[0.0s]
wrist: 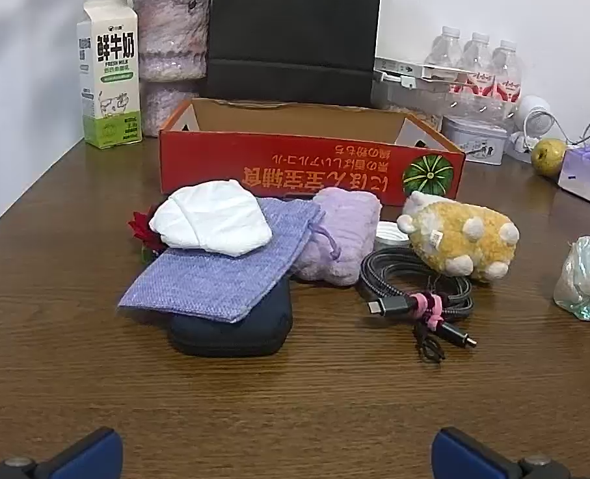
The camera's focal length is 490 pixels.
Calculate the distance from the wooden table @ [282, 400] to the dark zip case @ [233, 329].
4.9 cm
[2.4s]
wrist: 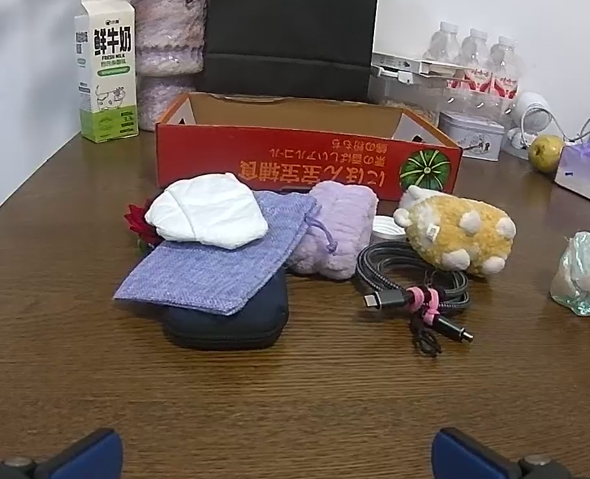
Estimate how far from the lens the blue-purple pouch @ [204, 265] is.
30.6 cm
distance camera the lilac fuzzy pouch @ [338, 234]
35.1 cm
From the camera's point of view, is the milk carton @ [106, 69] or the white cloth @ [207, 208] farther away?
The milk carton
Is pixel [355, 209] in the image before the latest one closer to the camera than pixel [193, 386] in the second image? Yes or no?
No
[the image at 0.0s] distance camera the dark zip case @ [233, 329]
27.0 cm
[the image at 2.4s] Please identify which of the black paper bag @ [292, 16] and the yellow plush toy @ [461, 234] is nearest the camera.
The yellow plush toy
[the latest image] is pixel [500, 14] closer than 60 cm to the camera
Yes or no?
No
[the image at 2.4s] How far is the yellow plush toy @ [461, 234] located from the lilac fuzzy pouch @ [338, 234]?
9.1 cm
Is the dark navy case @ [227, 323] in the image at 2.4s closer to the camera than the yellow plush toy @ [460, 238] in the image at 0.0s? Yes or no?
Yes
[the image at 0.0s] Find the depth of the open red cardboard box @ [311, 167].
50.4 cm
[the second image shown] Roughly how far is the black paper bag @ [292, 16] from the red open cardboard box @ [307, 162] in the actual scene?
32.4 cm
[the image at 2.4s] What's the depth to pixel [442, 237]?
34.0 cm
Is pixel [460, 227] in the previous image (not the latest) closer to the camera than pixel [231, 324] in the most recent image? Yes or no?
No
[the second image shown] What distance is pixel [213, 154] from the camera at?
49.1 cm
